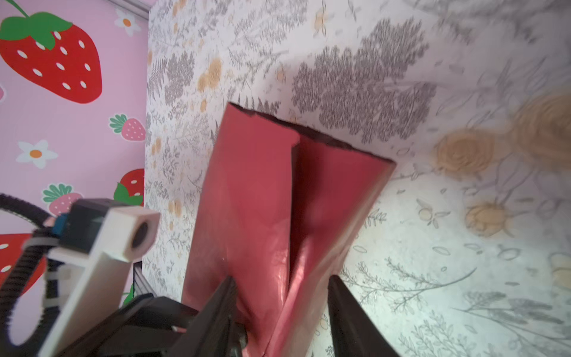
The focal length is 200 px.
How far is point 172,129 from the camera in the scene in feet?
1.470

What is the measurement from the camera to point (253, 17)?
0.265 m

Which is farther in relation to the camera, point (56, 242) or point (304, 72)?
point (304, 72)

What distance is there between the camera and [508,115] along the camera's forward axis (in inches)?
4.54

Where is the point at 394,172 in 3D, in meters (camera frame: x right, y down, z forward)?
(0.086, -0.001, 0.154)

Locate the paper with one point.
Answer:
(278, 191)

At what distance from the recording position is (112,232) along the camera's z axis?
0.129m

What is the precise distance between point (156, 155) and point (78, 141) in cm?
21.2

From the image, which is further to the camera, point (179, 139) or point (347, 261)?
point (179, 139)

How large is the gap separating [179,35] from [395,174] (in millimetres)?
493

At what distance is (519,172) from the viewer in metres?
0.112

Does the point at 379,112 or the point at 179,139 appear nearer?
the point at 379,112

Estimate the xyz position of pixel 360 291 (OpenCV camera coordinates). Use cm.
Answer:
(6.7, 9.4, 17.1)

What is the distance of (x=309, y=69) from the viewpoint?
0.206 metres

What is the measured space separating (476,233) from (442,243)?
19 millimetres

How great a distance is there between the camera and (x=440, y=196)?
0.445 feet

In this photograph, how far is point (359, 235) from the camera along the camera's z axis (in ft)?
0.563

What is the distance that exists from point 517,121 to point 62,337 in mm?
286
